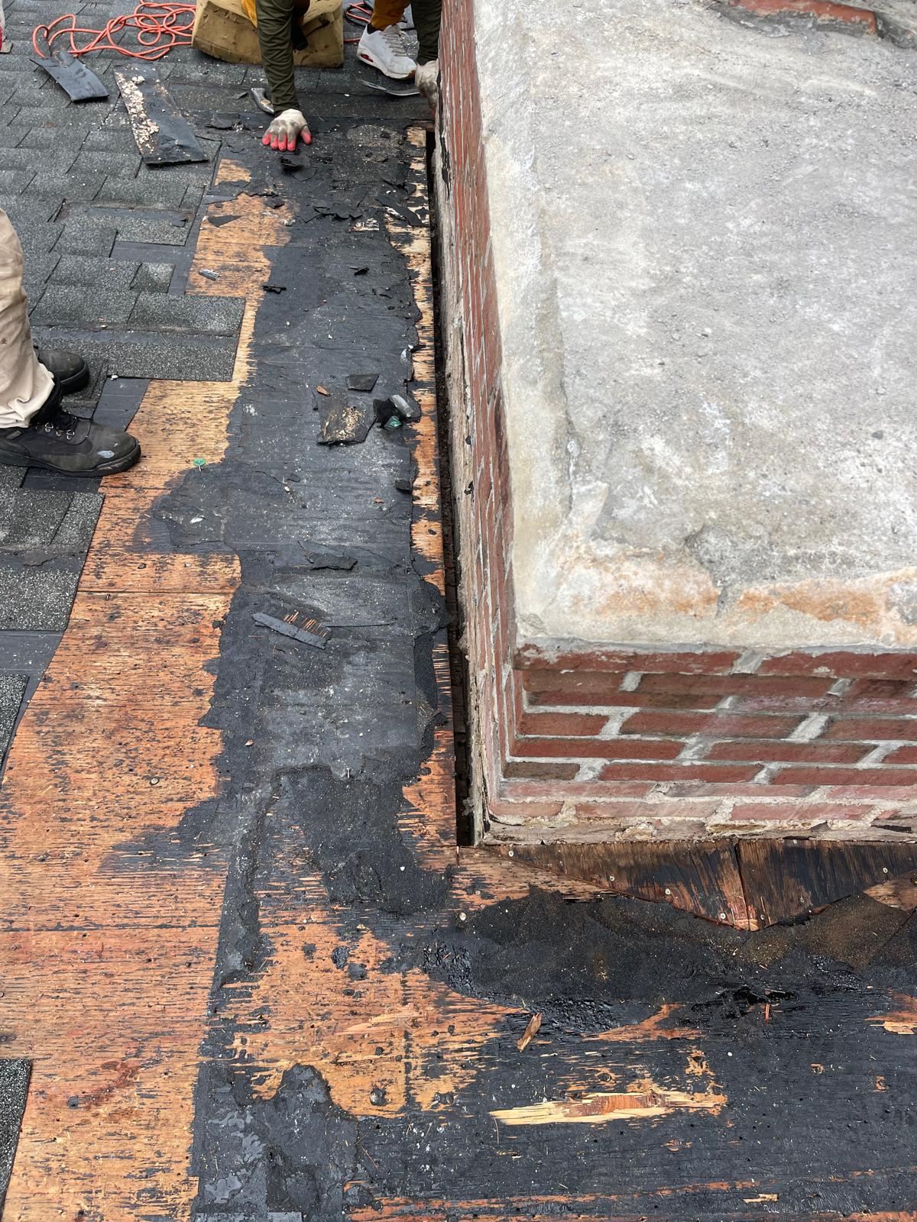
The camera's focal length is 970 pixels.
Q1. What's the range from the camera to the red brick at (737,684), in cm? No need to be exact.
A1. Roughly 102 cm.

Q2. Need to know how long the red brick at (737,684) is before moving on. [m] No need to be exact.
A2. close to 0.20 m

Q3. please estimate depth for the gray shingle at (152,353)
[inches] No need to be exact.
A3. Depth: 73 in.

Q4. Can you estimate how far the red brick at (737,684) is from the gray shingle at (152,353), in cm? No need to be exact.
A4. I get 133 cm.

